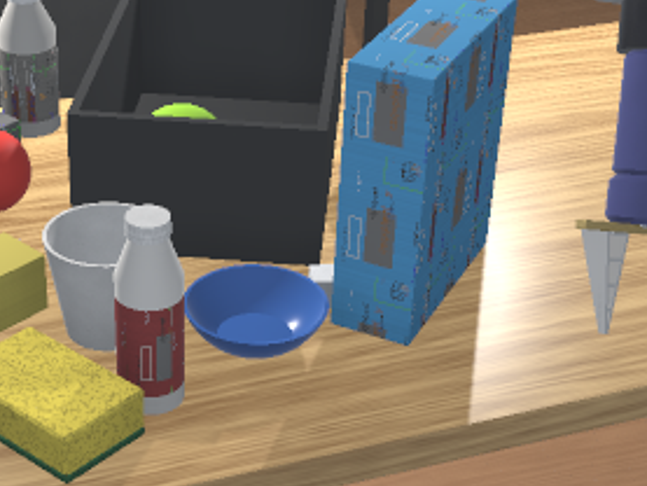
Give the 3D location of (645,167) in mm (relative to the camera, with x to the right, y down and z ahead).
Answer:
(201, -47, 957)

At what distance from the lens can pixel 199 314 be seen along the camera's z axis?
1.100 m

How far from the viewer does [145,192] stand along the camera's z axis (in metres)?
1.171

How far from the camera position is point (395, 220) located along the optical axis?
105.9cm

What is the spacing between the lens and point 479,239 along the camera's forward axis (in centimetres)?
121.6

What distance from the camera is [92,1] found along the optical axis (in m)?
2.636

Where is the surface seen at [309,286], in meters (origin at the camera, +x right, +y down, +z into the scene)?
(-0.010, 0.032, 1.116)

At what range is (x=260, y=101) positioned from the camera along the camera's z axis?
1.445 m

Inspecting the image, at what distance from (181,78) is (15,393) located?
21.31 inches

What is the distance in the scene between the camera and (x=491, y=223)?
1269mm

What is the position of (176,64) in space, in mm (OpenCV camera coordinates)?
(-141, -171, 1434)

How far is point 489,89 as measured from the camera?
1126 mm

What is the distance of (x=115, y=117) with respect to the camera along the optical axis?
1140 millimetres
